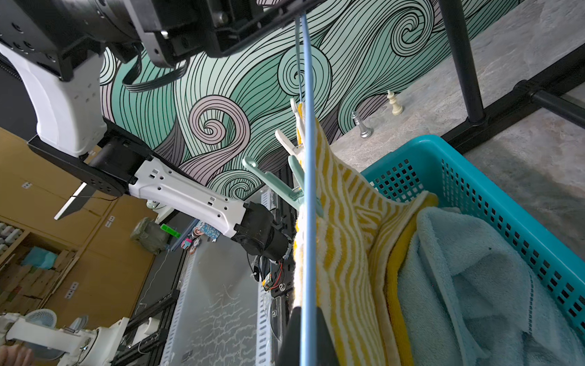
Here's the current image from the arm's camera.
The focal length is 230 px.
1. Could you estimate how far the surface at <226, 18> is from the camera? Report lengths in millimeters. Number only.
143
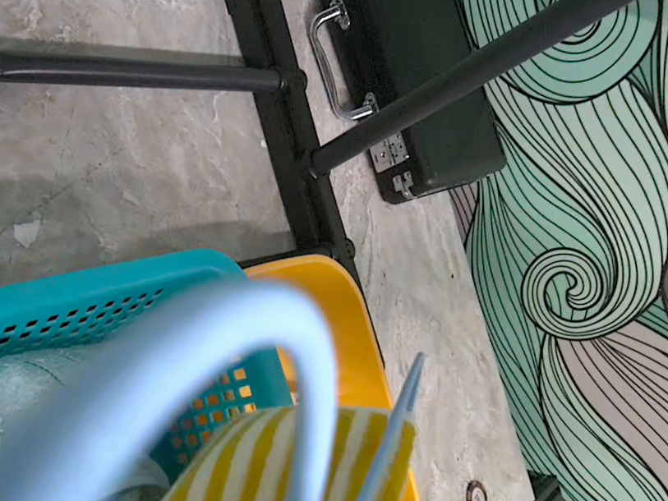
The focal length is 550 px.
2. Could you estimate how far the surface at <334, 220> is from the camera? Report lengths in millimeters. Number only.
520
